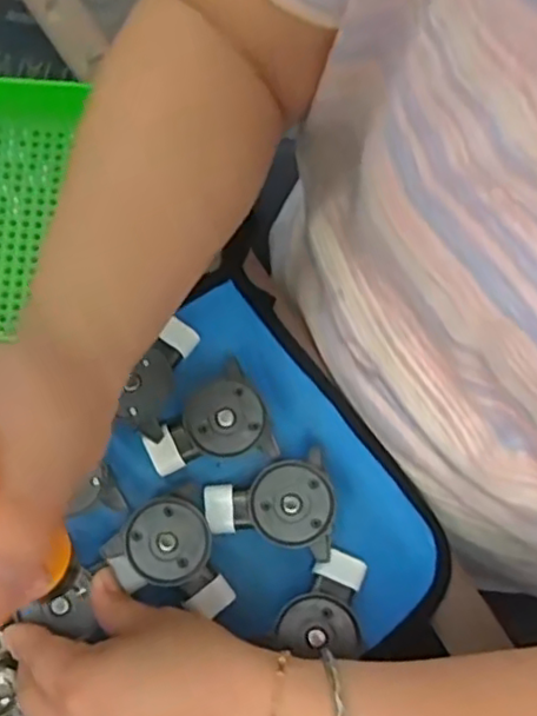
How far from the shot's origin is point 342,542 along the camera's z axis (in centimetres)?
37.9

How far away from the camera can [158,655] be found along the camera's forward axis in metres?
0.283

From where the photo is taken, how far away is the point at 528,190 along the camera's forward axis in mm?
255

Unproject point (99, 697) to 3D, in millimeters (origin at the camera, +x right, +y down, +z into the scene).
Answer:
(-68, 136, 274)

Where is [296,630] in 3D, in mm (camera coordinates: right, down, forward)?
(13, 136, 349)

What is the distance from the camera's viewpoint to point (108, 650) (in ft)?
0.938

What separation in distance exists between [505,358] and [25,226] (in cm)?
26.7

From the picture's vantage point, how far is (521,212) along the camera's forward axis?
0.261 m

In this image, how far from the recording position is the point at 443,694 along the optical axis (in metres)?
0.279

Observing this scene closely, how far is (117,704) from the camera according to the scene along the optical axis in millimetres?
273

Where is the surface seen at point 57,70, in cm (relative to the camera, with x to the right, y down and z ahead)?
(-12.9, -17.0, 44.9)

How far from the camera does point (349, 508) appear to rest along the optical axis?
384mm

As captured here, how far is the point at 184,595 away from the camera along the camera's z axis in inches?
14.12
